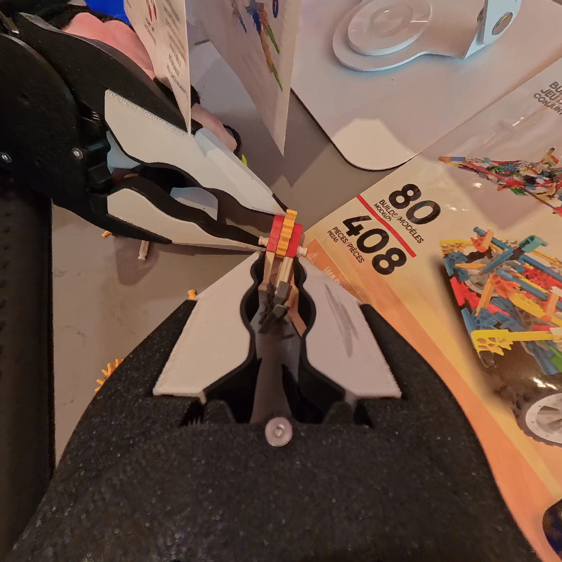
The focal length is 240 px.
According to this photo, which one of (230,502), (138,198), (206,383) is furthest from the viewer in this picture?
(138,198)

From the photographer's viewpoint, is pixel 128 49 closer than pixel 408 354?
No

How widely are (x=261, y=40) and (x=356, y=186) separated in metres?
0.097

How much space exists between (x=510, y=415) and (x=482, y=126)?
16.9cm

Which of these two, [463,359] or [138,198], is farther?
[138,198]

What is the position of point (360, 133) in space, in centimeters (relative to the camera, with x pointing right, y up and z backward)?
(6.0, 11.2, -17.8)

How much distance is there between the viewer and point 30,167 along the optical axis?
13.0 centimetres

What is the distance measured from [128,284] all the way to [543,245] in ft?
0.939

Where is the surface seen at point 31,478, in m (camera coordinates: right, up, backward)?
(-0.179, -0.142, -0.169)

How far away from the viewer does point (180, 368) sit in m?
0.069

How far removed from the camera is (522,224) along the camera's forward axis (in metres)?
0.130

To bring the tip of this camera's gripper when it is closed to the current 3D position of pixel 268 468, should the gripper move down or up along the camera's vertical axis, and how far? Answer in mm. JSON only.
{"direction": "down", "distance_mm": 51}

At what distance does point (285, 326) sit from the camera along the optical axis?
0.519ft

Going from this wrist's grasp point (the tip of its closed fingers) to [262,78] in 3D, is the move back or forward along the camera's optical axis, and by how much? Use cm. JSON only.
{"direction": "back", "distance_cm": 2.0}

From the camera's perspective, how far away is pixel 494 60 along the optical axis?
0.162 metres

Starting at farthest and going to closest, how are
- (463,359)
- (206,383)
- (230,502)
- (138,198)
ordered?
(138,198)
(463,359)
(206,383)
(230,502)

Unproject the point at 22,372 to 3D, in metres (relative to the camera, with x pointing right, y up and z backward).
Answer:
(-0.212, -0.075, -0.193)

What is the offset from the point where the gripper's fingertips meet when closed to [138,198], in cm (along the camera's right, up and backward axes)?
(-8.5, 3.4, 1.3)

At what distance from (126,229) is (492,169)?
0.234 m

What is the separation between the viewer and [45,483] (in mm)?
172

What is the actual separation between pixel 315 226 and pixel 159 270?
13.6 centimetres

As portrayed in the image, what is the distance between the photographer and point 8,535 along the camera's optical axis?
15.4 cm

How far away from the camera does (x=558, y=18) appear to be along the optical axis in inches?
6.18

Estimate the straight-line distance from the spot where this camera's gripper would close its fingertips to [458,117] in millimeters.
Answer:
153

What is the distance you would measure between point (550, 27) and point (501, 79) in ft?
0.152

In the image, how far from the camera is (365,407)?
6.1 cm

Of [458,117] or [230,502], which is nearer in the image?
[230,502]
